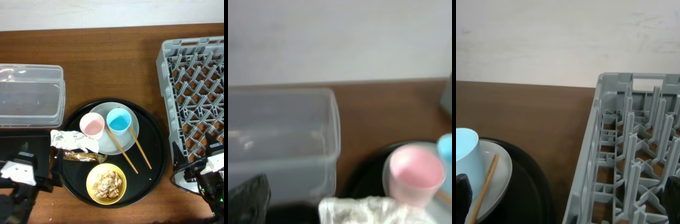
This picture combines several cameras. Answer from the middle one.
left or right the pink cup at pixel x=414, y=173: right
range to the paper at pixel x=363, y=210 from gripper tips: 8 inches
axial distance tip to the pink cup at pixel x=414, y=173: 6 inches
